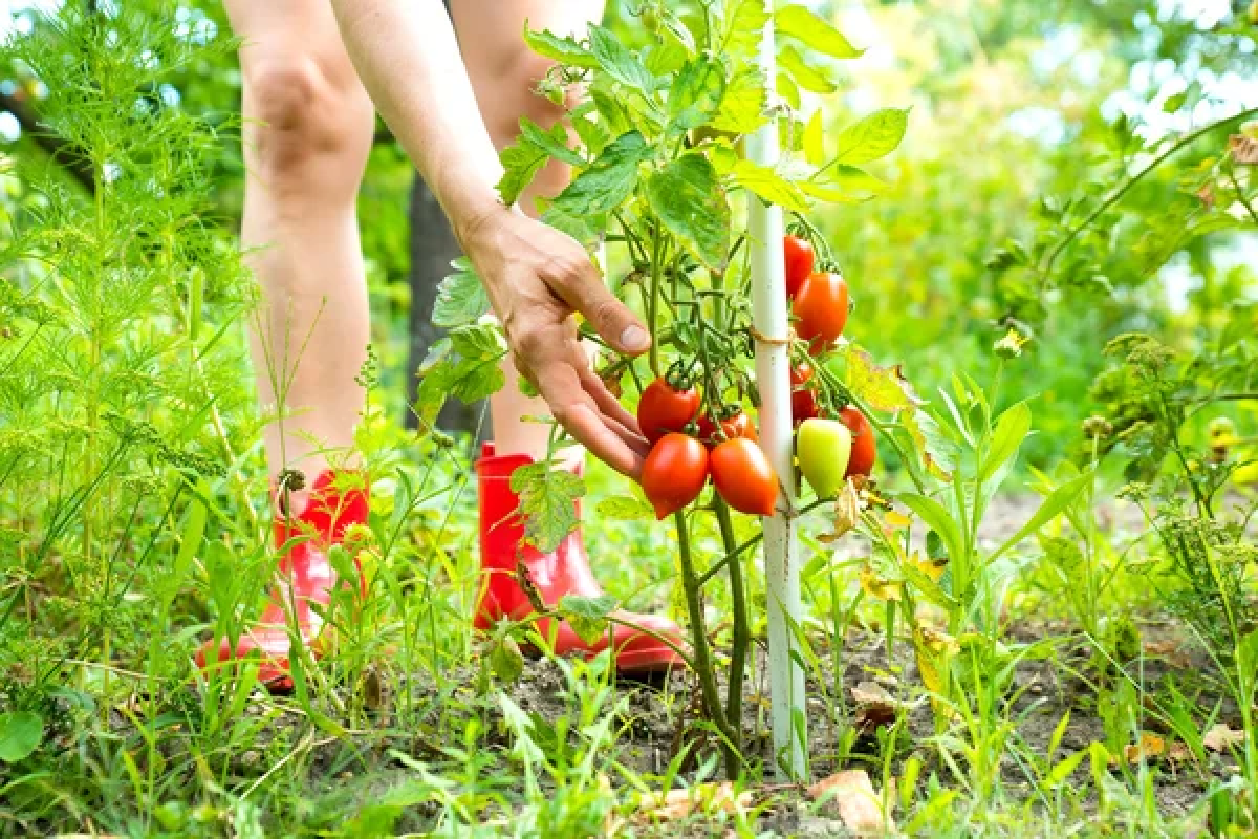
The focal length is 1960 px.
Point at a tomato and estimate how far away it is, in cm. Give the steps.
Pixel: (674, 472)
Endpoints: (657, 517), (690, 437)
Size in pixels = √((690 - 657)² + (517 - 437)²) = 87 px
Physical size ≈ 6.1 cm
Distance from the camera = focal length × physical size / size in pixels = 1960 × 6.1 / 87 = 137.4 cm
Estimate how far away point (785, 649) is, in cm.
149.9
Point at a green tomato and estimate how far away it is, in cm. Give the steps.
Pixel: (822, 454)
Endpoints: (820, 420), (827, 496)
Size in pixels = √((827 - 820)² + (496 - 420)²) = 76 px
Physical size ≈ 5.5 cm
Distance from the camera = focal length × physical size / size in pixels = 1960 × 5.5 / 76 = 141.8 cm
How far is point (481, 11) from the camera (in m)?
1.842
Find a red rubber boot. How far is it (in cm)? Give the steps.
Pixel: (552, 577)
Endpoints: (476, 472), (651, 672)
Size in pixels = √((651 - 476)² + (672 - 472)²) = 266 px
Physical size ≈ 24.8 cm
Distance from the camera = focal length × physical size / size in pixels = 1960 × 24.8 / 266 = 182.7 cm
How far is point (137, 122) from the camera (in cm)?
164.8
